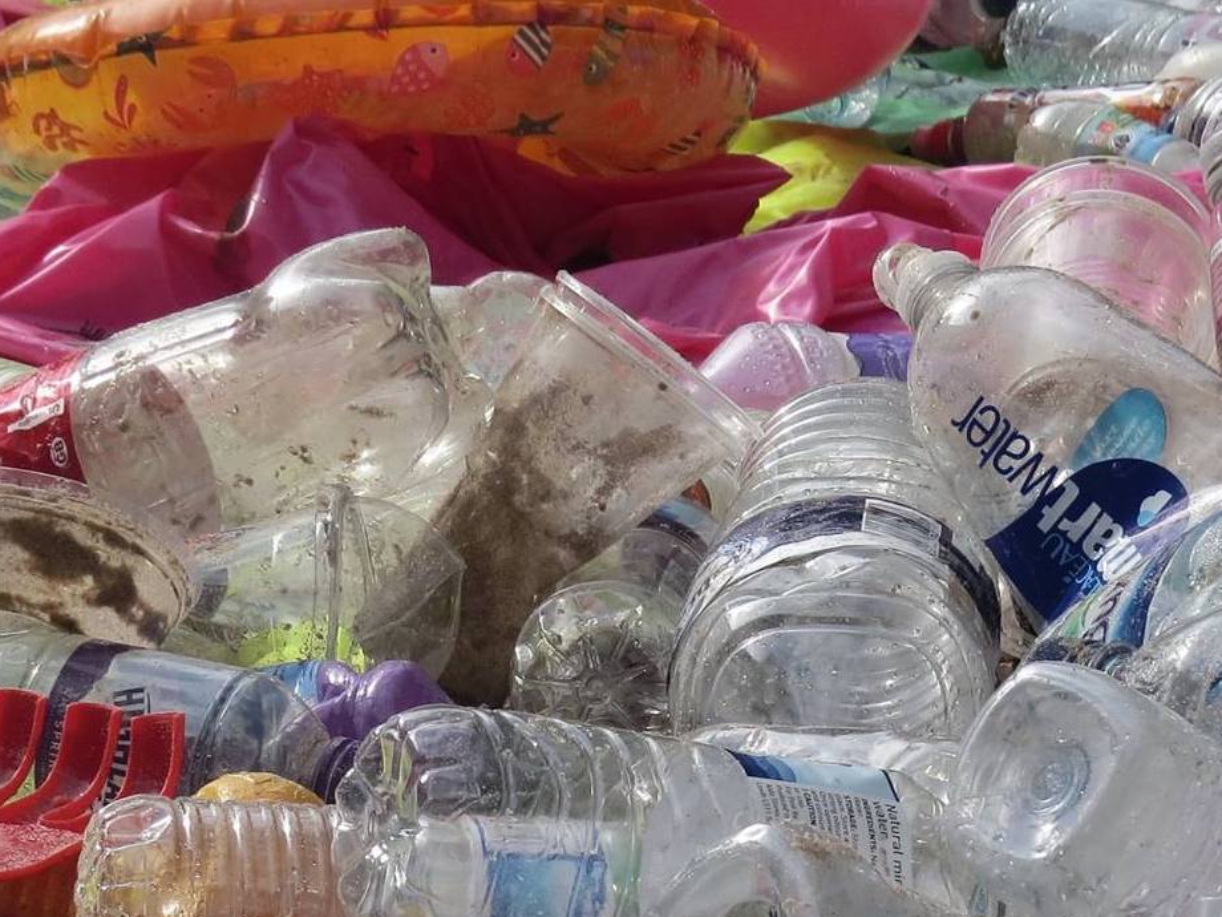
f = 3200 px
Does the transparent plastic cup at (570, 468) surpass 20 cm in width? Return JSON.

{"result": false}

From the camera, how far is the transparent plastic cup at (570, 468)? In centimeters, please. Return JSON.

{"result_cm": 115.0}

